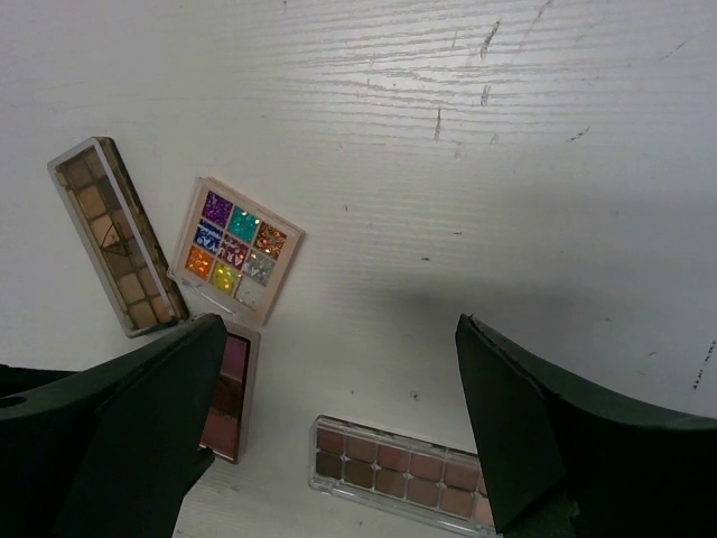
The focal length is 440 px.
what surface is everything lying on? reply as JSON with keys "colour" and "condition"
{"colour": "white", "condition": "scuffed, with dark marks"}
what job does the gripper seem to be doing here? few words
probably picking up or sorting makeup palettes
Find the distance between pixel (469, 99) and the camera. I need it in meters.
0.207
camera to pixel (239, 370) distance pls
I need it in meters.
0.290
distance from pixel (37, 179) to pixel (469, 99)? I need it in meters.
0.299
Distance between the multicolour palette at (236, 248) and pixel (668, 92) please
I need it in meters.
0.228
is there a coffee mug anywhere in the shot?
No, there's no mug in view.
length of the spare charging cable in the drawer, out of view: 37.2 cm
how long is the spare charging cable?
The spare charging cable is 37.2 cm long.
